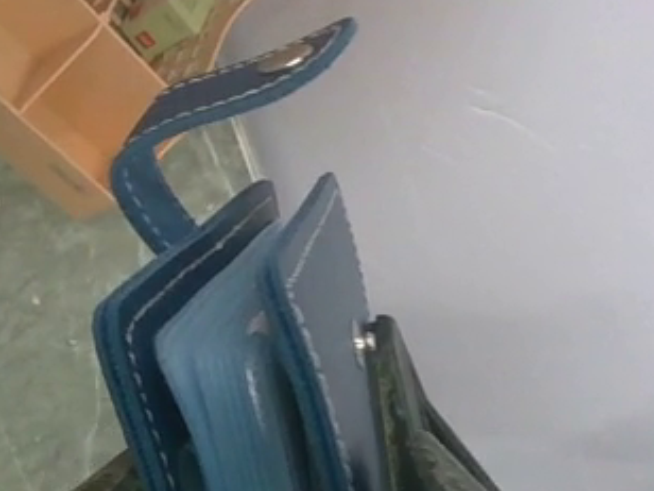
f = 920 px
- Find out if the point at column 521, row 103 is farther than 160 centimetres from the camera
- No
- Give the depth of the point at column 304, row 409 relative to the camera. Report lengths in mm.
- 116 millimetres
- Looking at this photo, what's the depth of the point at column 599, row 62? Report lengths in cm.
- 68 centimetres
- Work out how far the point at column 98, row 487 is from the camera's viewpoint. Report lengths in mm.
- 111 millimetres
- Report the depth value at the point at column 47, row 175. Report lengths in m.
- 0.60 metres
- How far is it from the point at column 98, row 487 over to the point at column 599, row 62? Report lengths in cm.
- 63 centimetres
